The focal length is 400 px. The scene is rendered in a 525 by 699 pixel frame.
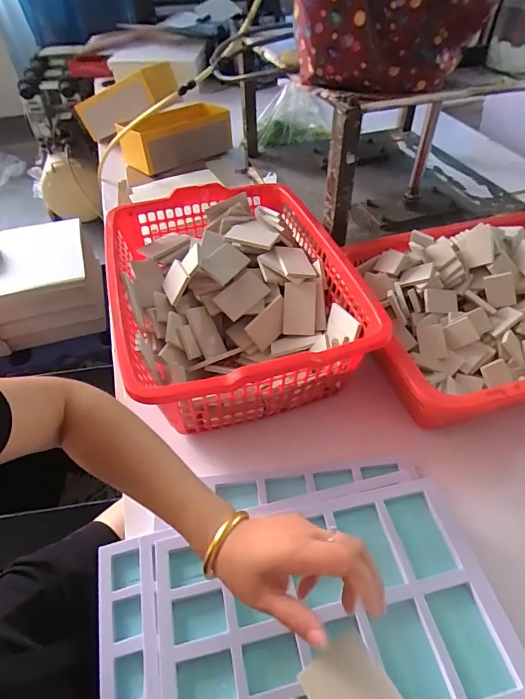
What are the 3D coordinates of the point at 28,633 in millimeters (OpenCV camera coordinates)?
(-256, 311, 443)

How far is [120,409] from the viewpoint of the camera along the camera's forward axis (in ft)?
1.322

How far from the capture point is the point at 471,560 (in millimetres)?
457

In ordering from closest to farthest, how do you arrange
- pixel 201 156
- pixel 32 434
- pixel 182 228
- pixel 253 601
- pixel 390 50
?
1. pixel 253 601
2. pixel 32 434
3. pixel 390 50
4. pixel 182 228
5. pixel 201 156

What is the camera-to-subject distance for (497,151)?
129.1 cm

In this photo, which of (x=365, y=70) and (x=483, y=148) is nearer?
(x=365, y=70)

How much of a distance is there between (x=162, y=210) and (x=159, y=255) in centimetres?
10.1

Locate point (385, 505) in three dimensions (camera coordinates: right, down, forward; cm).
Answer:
(15.0, 19.1, 49.7)

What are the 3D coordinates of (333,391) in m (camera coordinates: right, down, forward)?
(0.111, 0.066, 0.634)

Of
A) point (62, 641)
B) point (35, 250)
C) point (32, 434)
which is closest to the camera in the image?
point (32, 434)

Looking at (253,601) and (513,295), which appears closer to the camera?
(253,601)

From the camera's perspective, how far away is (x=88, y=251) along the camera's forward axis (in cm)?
173.6

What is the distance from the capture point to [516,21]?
1.983ft

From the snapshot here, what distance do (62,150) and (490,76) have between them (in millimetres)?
1977

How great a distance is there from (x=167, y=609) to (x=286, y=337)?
42.7 cm

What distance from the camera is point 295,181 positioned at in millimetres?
1048

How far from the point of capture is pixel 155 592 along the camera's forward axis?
44.4cm

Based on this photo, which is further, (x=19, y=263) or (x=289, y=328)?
(x=19, y=263)

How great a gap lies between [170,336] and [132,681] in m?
0.428

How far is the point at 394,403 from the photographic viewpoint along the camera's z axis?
0.693 metres

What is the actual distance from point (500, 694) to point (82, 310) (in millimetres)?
1499

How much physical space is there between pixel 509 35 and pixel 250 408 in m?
0.692

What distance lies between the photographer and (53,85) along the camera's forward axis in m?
1.927
